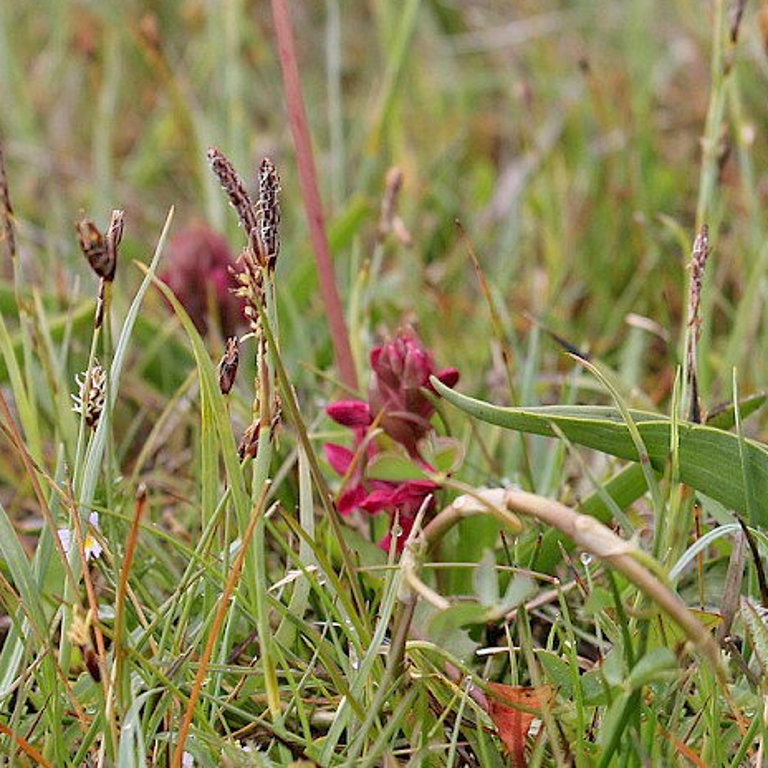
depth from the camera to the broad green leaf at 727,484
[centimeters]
About 28.6 cm from the camera.

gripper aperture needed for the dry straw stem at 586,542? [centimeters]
My estimate is 0.4 cm.

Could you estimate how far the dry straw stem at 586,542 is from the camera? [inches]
The dry straw stem at 586,542 sits about 9.5 in away.

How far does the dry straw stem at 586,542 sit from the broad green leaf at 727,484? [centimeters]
About 4.8 cm apart.

